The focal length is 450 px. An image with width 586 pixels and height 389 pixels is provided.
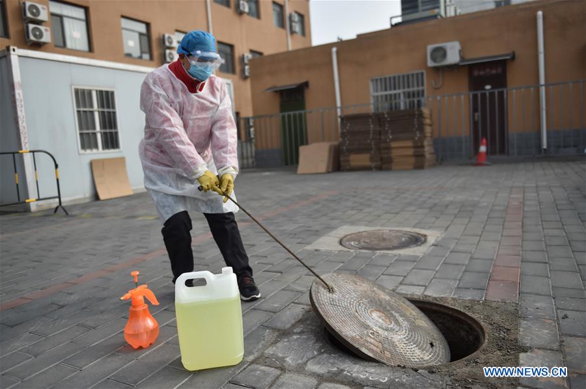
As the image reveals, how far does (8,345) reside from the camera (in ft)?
8.74

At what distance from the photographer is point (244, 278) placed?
3.18 meters

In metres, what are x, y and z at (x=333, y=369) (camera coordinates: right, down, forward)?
(0.19, 0.83, 2.13)

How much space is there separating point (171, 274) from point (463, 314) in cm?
238

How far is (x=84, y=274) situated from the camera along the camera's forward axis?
4.07 metres

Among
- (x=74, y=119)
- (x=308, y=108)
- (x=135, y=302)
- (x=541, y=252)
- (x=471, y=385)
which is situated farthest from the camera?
(x=308, y=108)

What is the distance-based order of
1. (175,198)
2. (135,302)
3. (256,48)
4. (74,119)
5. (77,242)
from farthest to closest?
(256,48)
(74,119)
(77,242)
(175,198)
(135,302)

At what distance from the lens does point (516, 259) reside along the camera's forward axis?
3635 millimetres

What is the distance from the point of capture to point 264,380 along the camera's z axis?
2.07 meters

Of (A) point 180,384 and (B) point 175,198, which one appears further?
(B) point 175,198

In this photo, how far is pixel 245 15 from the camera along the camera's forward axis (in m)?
25.4

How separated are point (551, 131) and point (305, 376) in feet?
43.6

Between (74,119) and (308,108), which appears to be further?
(308,108)

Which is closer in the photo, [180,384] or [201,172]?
[180,384]

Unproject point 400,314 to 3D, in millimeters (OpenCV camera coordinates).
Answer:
(621, 693, 2600)

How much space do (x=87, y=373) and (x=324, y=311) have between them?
123 centimetres

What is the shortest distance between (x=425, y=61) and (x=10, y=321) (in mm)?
13886

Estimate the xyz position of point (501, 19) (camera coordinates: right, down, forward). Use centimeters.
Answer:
(614, -516, 1330)

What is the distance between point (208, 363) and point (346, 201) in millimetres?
5356

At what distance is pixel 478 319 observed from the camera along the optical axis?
8.49 feet

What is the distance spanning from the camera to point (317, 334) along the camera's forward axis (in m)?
2.53

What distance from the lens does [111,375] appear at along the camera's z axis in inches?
87.4

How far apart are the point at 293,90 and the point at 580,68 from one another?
30.4 ft
